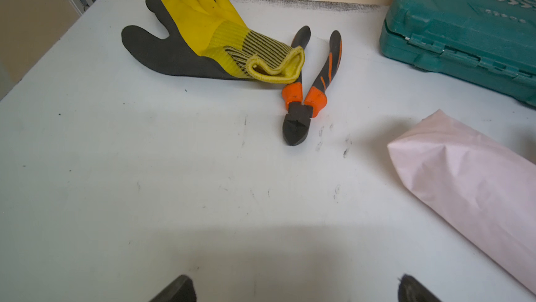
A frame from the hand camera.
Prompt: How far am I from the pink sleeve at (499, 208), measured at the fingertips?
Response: 0.128m

